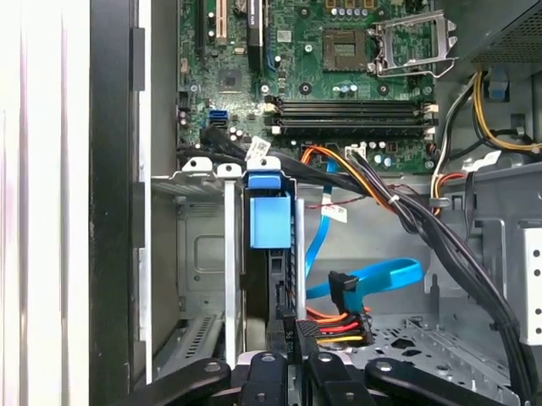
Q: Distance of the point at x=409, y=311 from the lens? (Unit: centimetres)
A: It's 33.4 cm away.
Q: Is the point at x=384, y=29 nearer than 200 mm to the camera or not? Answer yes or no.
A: No
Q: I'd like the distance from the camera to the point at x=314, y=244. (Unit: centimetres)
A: Estimated at 26.3 cm.
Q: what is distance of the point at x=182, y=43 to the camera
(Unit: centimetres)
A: Roughly 31.7 cm.
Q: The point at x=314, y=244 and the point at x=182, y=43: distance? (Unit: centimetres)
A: The distance is about 22.5 cm.
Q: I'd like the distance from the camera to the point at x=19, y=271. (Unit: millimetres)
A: The camera is 323 mm from the point at x=19, y=271.
